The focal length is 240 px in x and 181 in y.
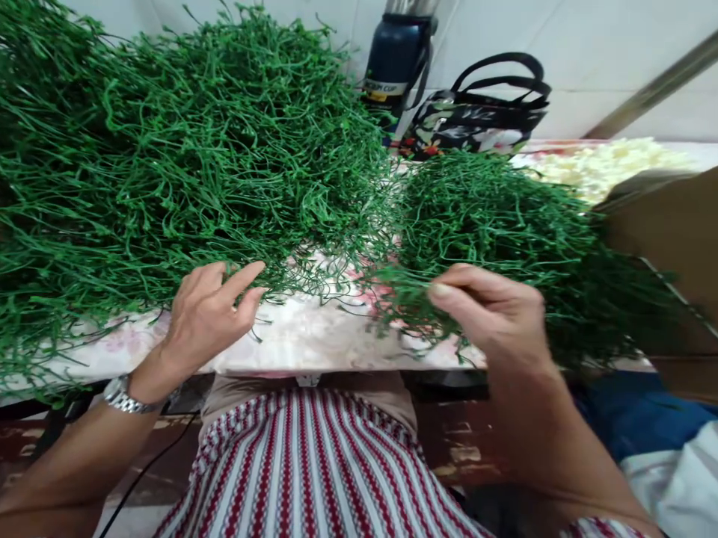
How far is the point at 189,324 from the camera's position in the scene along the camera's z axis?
180 millimetres

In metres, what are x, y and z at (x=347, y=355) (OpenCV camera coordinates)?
(-0.019, 0.140, 0.296)

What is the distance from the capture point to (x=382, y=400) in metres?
0.435

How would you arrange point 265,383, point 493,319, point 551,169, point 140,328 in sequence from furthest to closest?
1. point 551,169
2. point 265,383
3. point 140,328
4. point 493,319

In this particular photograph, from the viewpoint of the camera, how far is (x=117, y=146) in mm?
224

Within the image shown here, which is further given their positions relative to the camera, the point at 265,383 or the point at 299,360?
the point at 265,383

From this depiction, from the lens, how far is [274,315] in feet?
0.982

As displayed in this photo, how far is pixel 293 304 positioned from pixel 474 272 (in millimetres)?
218

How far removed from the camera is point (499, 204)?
319 millimetres

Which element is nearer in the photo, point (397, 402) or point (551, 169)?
point (397, 402)

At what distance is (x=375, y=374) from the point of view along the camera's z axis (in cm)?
45.9

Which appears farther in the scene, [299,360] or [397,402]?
[397,402]

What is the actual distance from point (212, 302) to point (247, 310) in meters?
0.039

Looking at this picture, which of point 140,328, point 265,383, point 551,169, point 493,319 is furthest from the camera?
point 551,169

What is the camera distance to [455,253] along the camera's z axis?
12.72 inches

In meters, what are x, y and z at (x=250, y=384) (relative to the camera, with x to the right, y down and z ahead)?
(-0.202, 0.283, 0.408)

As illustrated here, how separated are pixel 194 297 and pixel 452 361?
310mm

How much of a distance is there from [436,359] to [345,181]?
12.71 inches

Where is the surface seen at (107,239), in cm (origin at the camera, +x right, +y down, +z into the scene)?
(-31.8, -5.0, 23.6)

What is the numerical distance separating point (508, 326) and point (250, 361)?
25.6 centimetres

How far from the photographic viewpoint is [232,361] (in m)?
0.257

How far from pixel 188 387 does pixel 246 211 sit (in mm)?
1022

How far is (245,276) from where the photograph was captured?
21.1 cm
